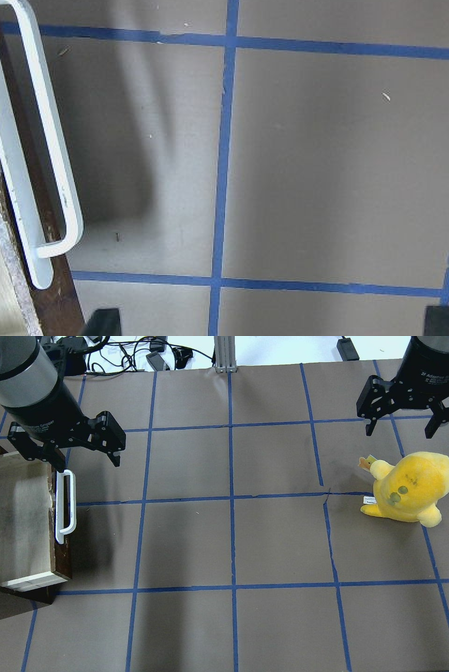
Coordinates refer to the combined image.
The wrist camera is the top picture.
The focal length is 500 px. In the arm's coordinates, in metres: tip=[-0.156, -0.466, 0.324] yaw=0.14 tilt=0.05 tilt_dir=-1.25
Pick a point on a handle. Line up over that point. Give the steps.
Handle: pixel (55, 141)
Spot straight below the gripper: (253, 152)
Gap right in the picture: about -0.122 m
Gap up in the picture: about 0.037 m
Picture right, in the arm's axes = (cos(yaw), sin(yaw)) = (cos(0.14), sin(0.14)) = (0.990, 0.140)
Picture up, in the arm's axes = (-sin(yaw), cos(yaw)) = (-0.140, 0.990)
Move = gap right * picture right + gap up * picture up = -0.122 * (0.990, 0.140) + 0.037 * (-0.140, 0.990) = (-0.126, 0.020) m
Goal = tip + move = (-0.156, -0.466) + (-0.126, 0.020) = (-0.282, -0.446) m
Length of the move = sqrt((-0.126)^2 + 0.020^2) = 0.128 m
Lined up to begin with (within 0.02 m)? 0.128 >= 0.02, so no
